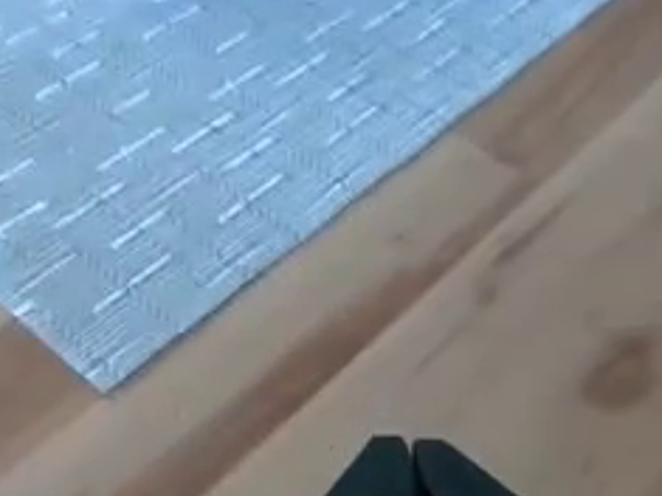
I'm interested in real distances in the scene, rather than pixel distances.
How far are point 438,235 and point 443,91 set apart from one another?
0.266 feet

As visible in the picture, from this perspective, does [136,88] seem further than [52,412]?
Yes

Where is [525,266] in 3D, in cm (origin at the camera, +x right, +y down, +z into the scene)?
(6.6, 0.7, 31.0)

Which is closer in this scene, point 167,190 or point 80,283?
point 80,283

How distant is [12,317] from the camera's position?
283mm

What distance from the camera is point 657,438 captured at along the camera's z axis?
0.264 metres

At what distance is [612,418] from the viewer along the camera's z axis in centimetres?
26.8

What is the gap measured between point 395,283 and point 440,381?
0.041 meters

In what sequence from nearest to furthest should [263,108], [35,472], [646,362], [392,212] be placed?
[35,472] → [646,362] → [392,212] → [263,108]

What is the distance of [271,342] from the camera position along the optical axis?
0.923 feet

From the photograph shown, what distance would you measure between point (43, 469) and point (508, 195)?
18.6 centimetres

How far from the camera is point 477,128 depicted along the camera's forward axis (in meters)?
0.359

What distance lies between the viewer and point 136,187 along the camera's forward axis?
32.6 cm

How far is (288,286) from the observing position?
0.976 feet

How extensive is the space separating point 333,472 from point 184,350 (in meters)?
0.061

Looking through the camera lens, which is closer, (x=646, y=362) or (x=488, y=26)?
(x=646, y=362)

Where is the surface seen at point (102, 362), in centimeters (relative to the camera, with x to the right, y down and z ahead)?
(-6.8, 3.5, 27.2)

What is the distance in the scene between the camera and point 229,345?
0.917ft

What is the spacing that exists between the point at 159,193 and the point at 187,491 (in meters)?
0.119

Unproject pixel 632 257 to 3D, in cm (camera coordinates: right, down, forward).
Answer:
(10.4, 0.4, 31.6)

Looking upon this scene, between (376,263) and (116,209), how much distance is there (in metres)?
0.091

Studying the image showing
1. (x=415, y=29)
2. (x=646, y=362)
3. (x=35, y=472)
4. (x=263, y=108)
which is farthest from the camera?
(x=415, y=29)

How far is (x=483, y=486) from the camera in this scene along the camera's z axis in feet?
0.293
